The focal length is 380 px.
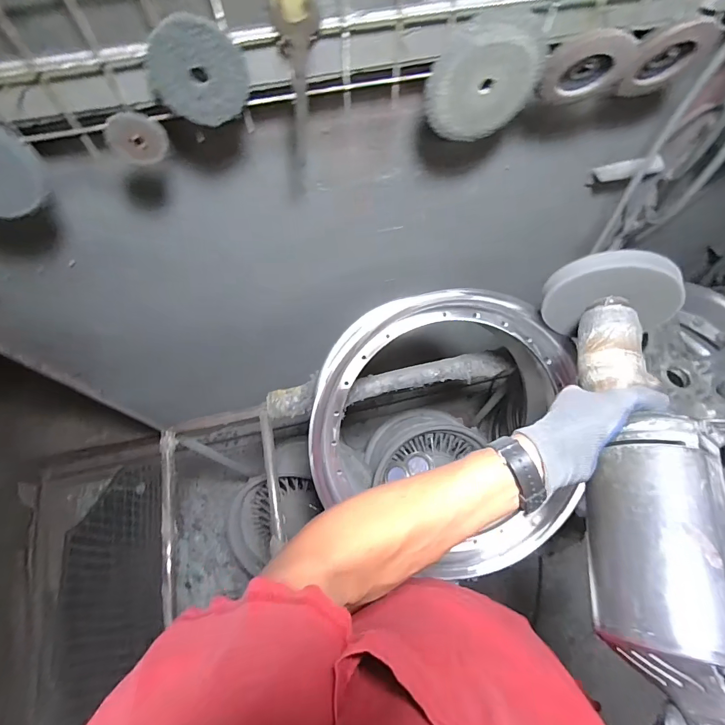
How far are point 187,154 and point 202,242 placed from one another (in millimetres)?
201

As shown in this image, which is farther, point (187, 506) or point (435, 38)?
point (187, 506)

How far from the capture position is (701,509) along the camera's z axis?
0.304 metres

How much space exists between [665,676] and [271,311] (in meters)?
0.747

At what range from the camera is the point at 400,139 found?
51.6cm

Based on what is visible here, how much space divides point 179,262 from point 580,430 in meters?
0.667

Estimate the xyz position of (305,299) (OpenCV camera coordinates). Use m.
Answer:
(-0.125, -0.138, 0.832)

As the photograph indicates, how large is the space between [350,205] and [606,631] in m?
0.732

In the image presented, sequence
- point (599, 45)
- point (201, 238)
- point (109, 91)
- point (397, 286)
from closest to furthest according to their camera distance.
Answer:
point (109, 91), point (599, 45), point (201, 238), point (397, 286)

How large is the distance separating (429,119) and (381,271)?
1.371 feet

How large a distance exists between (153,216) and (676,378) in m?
1.098

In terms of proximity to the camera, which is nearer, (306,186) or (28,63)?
(28,63)

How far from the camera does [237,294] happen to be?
2.511ft

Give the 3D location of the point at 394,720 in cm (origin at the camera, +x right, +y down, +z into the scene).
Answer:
(1.5, 16.6, 17.6)

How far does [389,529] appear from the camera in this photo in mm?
314

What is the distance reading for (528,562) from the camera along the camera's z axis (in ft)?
3.542

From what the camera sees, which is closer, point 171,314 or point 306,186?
point 306,186

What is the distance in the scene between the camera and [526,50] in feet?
1.324

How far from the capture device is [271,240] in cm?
72.5

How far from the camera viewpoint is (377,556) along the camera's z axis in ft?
0.997

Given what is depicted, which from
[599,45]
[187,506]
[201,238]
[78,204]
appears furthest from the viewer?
[187,506]

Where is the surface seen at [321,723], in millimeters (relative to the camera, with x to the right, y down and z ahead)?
(-18, 158, 167)

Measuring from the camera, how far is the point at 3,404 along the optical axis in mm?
1253
